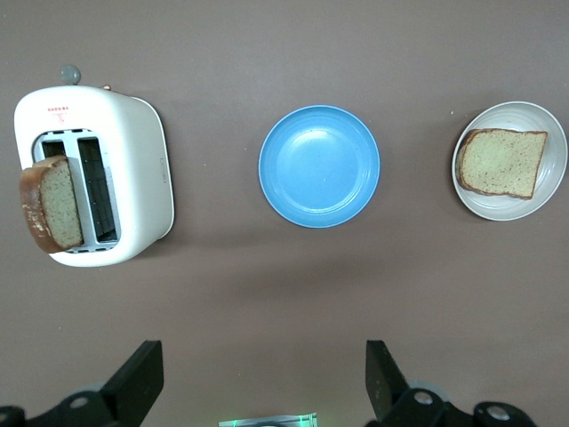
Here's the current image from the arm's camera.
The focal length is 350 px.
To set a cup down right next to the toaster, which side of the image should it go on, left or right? left
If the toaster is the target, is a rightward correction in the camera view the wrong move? yes
